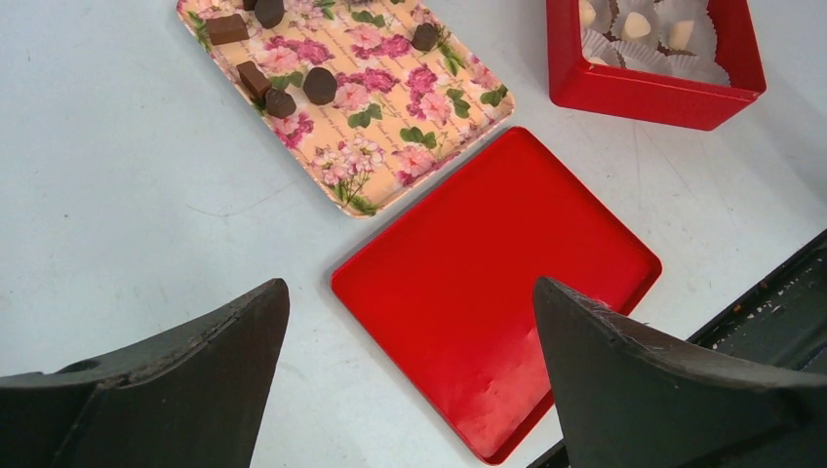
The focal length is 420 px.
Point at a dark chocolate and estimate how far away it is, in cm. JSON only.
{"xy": [320, 87], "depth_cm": 38.9}
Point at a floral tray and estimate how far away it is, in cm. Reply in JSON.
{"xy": [420, 102], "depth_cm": 42.1}
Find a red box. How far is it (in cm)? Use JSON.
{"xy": [607, 90], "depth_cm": 41.5}
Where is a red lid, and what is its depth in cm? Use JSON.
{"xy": [509, 226], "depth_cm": 39.4}
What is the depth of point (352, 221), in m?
0.38
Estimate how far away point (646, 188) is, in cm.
43.2
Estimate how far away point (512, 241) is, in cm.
39.0
